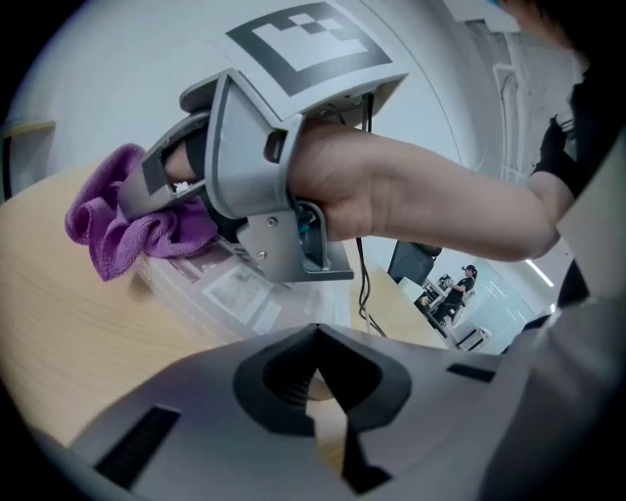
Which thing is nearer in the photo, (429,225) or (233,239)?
(429,225)

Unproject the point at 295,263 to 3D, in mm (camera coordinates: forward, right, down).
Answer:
(105, -12, 10)

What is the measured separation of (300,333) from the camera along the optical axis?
0.075 meters

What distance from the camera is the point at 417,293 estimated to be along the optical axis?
2.892 ft

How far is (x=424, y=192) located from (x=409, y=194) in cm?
1.1

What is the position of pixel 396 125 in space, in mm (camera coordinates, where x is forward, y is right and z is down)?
(1774, 1342, -2002)

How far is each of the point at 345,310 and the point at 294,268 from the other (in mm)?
103

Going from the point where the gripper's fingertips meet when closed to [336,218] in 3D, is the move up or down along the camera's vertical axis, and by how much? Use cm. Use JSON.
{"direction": "up", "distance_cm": 7.6}

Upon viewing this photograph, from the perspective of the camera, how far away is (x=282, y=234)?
9.7 centimetres

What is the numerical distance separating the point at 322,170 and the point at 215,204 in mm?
61

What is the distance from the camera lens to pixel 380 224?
4.02 inches

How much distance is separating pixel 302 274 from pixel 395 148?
10.7 cm

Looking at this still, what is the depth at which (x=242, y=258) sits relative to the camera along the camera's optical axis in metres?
0.144

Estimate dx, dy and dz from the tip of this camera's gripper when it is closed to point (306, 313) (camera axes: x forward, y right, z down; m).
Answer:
(0.026, -0.014, 0.008)

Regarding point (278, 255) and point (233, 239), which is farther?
point (233, 239)

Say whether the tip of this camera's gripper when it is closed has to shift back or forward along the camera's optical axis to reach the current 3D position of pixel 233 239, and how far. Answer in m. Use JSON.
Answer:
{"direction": "forward", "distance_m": 0.023}

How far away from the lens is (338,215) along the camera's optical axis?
0.101 meters

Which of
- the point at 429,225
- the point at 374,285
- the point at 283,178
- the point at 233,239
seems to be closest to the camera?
the point at 283,178

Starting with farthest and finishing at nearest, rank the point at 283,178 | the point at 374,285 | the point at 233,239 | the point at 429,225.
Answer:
1. the point at 374,285
2. the point at 233,239
3. the point at 429,225
4. the point at 283,178

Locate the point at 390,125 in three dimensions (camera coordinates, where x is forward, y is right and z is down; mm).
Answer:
(1769, 1225, -1966)

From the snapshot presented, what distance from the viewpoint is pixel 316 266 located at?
112 mm

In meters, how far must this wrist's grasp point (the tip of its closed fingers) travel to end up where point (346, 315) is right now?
0.067

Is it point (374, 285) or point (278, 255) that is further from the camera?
point (374, 285)

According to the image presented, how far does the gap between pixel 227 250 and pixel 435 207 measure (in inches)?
7.34

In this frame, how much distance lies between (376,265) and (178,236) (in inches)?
27.03

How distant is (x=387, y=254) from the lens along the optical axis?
1393mm

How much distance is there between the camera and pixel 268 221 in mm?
94
